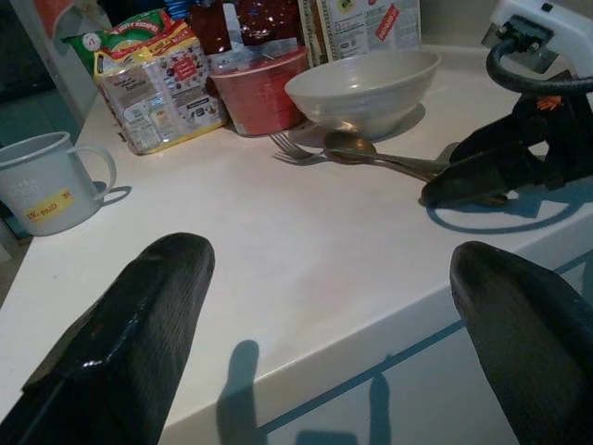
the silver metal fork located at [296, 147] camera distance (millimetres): 415
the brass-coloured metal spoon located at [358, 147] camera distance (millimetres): 357
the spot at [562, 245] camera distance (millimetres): 228
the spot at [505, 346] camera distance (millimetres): 76
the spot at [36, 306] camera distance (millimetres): 271
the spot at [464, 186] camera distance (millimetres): 239
